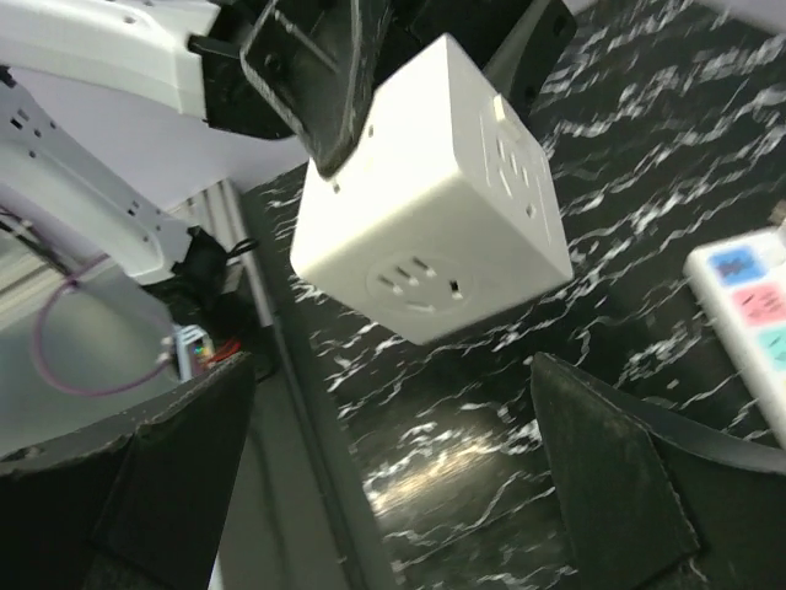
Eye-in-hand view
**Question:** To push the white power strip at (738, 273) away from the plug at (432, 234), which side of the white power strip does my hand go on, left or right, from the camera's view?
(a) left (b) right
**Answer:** a

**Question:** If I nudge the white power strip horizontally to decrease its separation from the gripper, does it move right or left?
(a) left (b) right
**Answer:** a

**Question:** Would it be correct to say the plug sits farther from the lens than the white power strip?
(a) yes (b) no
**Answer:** b

